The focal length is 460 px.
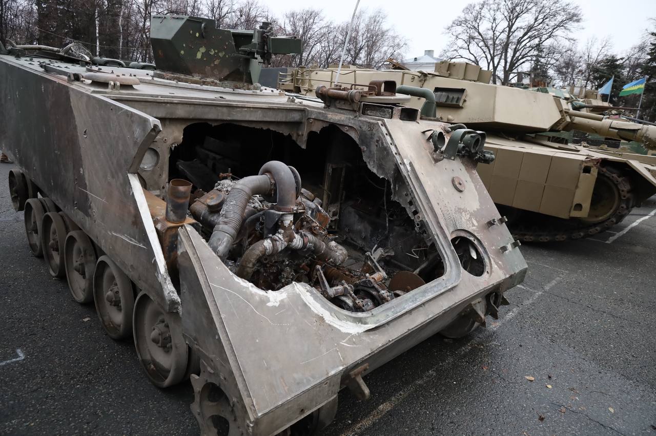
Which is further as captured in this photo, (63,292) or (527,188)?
(527,188)

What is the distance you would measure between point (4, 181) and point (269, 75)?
8510 millimetres

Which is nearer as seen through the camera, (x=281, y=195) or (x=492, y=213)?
(x=281, y=195)

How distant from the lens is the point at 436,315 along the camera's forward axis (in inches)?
108

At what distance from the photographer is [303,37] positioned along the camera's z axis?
1021 inches

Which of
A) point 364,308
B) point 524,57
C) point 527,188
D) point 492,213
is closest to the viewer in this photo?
point 364,308

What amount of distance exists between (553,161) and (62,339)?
6.41 metres

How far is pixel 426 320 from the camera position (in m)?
2.66

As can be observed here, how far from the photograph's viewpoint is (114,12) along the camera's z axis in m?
16.3

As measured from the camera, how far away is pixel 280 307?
222 cm

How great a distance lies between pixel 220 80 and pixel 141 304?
2.70m

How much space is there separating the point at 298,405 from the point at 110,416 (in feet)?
4.51

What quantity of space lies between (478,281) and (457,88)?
5.66 meters

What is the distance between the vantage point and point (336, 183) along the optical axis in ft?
15.5

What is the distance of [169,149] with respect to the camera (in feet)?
10.9

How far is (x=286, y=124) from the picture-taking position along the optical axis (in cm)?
421

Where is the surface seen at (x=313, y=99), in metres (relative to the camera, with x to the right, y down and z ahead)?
(-0.17, -1.41, 5.48)

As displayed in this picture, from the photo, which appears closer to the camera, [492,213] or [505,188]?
[492,213]

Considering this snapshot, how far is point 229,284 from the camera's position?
84.7 inches

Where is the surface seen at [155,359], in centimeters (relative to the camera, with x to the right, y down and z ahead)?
(-112, 92, 299)

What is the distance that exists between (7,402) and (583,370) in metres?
4.11

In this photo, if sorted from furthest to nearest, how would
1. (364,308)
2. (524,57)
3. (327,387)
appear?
(524,57), (364,308), (327,387)

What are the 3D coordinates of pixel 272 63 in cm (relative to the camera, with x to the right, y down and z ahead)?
(-283, -787, 2348)
